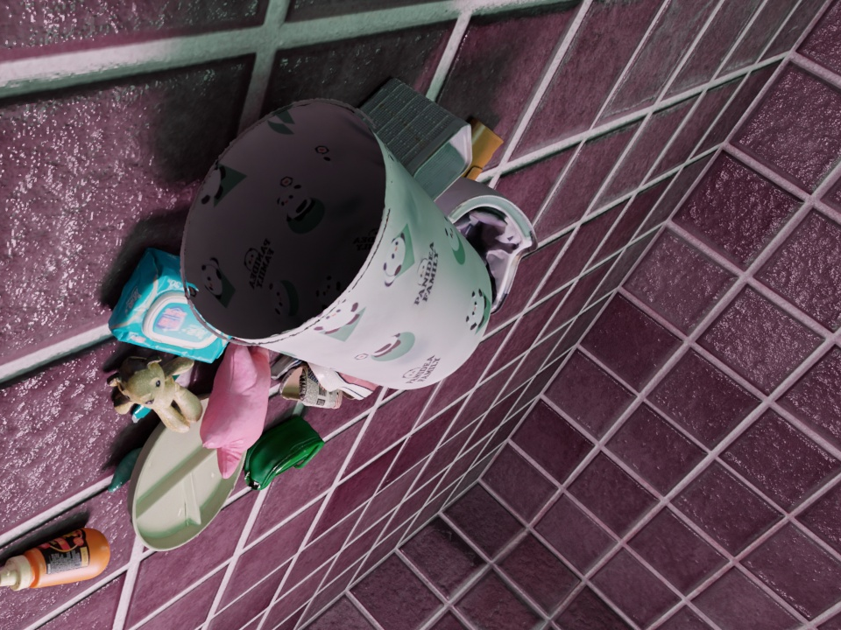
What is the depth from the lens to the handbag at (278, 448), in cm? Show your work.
Opposite edges: (245, 480), (319, 435)
Physical span across the view ≈ 15.1 cm
Apparent span = √((319 - 245)² + (480 - 435)²) = 87 px
Focal length ≈ 800 px
Distance = focal length × physical span / apparent span = 800 × 15.1 / 87 = 138.9 cm
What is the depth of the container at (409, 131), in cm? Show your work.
Opposite edges: (382, 85), (464, 174)
Physical span across the view ≈ 13.4 cm
Apparent span = √((464 - 382)² + (174 - 85)²) = 121 px
Distance = focal length × physical span / apparent span = 800 × 13.4 / 121 = 88.6 cm
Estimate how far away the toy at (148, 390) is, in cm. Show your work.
Opposite edges: (111, 399), (199, 399)
Physical span across the view ≈ 10.2 cm
Apparent span = 199 - 111 = 88 px
Distance = focal length × physical span / apparent span = 800 × 10.2 / 88 = 92.7 cm
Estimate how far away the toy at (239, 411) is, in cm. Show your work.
Opposite edges: (260, 347), (221, 477)
Physical span across the view ≈ 17.4 cm
Apparent span = √((260 - 221)² + (477 - 347)²) = 136 px
Distance = focal length × physical span / apparent span = 800 × 17.4 / 136 = 102.4 cm
